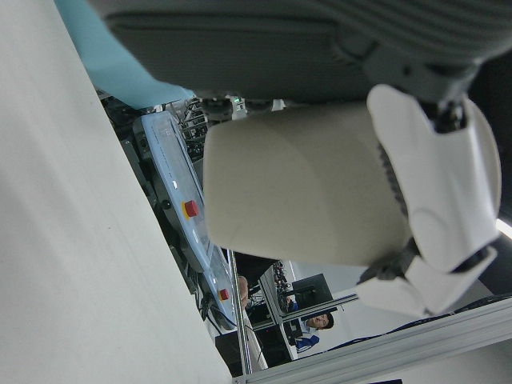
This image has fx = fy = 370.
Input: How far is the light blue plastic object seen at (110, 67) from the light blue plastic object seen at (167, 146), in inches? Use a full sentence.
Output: The 3D distance between the light blue plastic object seen at (110, 67) and the light blue plastic object seen at (167, 146) comes to 8.7 inches.
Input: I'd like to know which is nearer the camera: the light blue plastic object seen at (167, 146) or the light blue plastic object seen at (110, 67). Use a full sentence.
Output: In the comparison between the light blue plastic object seen at (167, 146) and the light blue plastic object seen at (110, 67), the closer to the camera is the light blue plastic object seen at (110, 67).
